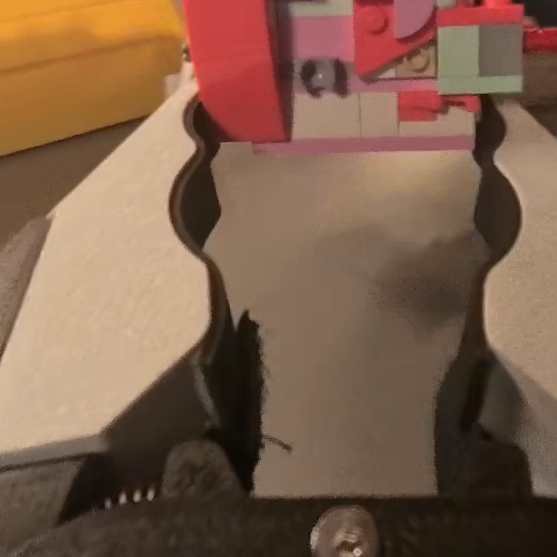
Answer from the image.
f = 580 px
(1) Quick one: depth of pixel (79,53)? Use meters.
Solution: 0.310 m, roughly.
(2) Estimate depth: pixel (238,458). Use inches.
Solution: I'd say 7.8 in.
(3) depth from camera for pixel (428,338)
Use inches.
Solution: Roughly 8.8 in.
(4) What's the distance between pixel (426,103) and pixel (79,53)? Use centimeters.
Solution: Looks like 25.7 cm.
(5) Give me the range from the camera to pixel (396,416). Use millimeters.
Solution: Maybe 203 mm.
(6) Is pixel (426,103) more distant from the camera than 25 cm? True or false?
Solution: False
